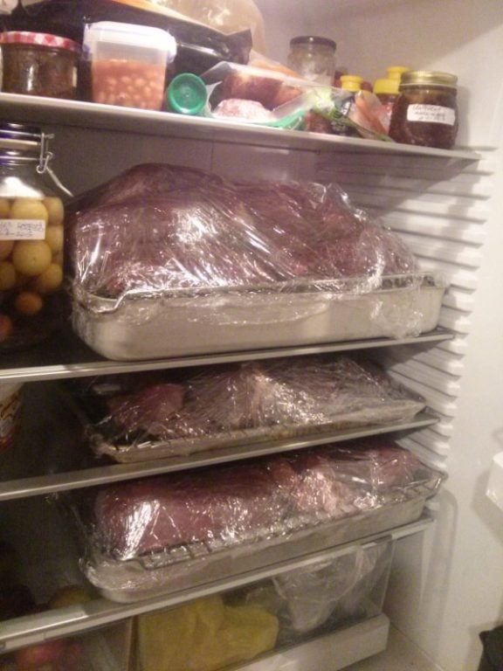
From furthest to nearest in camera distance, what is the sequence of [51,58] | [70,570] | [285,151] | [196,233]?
1. [285,151]
2. [70,570]
3. [196,233]
4. [51,58]

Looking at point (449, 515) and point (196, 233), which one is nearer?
point (196, 233)

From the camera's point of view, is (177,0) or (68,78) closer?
(68,78)

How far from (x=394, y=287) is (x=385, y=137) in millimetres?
260

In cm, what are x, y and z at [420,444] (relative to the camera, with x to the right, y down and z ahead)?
(37, 24, 132)

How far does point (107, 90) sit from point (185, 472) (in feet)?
2.05

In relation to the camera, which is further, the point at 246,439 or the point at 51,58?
the point at 246,439

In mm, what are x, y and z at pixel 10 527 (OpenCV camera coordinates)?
(-504, 402, 1277)

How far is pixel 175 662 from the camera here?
1.07 meters

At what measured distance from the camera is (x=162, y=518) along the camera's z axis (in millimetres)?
958

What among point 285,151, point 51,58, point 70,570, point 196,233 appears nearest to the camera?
point 51,58

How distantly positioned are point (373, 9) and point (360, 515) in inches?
40.7

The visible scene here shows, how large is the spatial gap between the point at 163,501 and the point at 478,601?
0.69 metres

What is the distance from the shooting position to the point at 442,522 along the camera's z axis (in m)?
1.29

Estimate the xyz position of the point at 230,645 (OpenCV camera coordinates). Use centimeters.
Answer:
(-4, 56, 111)

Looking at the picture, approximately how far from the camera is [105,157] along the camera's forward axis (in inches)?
48.1

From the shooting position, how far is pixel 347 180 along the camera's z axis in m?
1.43

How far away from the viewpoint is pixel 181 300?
86 centimetres

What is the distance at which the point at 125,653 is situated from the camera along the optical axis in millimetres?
1022

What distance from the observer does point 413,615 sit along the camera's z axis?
53.9 inches

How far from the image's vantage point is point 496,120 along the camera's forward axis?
109 cm

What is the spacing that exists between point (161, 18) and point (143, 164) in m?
0.24

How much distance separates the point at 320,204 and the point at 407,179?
257mm
